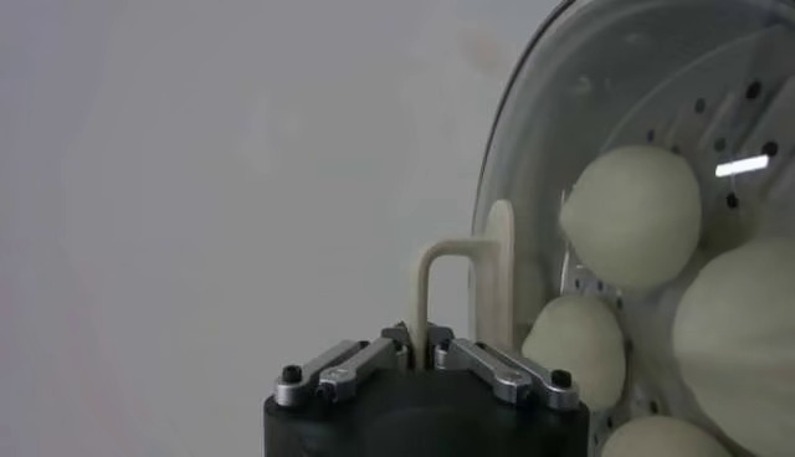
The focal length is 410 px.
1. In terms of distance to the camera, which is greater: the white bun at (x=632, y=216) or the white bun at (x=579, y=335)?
white bun at (x=579, y=335)
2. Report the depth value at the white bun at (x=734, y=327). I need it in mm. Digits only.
128
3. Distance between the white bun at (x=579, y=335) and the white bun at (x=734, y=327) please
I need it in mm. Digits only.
108
